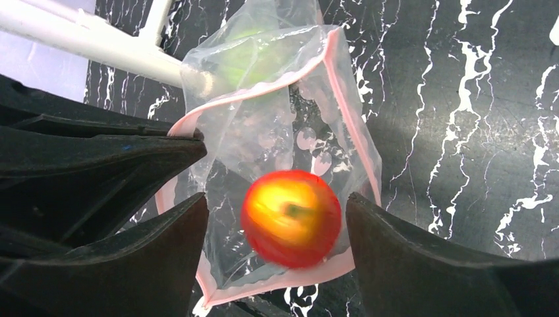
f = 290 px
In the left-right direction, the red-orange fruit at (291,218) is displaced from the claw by 8mm right.
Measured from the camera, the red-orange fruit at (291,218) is 143mm away.
